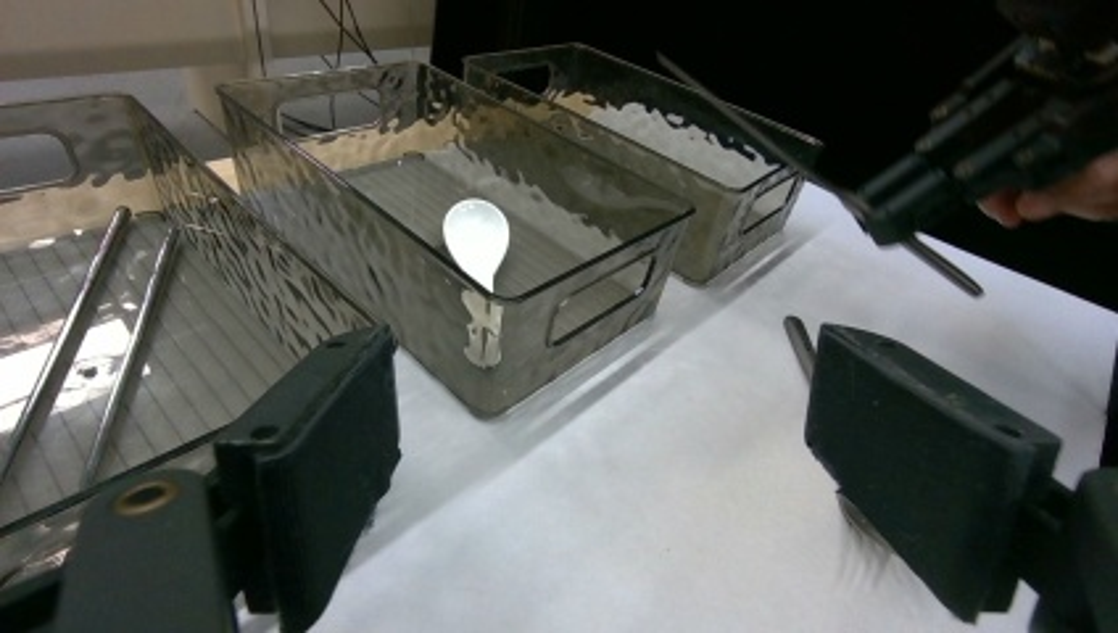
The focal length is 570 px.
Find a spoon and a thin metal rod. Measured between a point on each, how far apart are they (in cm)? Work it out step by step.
Spoon: pixel (475, 225), depth: about 37.0 cm
Thin metal rod: pixel (72, 333), depth: about 26.9 cm
Difference across the image: about 19.0 cm
Depth difference = 37.0 - 26.9 = 10.1 cm
Distance = sqrt(difference across the image^2 + depth difference^2) = sqrt(19.0^2 + 10.1^2) = 21.5 cm
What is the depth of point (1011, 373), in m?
0.384
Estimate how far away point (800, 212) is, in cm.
52.2
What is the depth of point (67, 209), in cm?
32.6
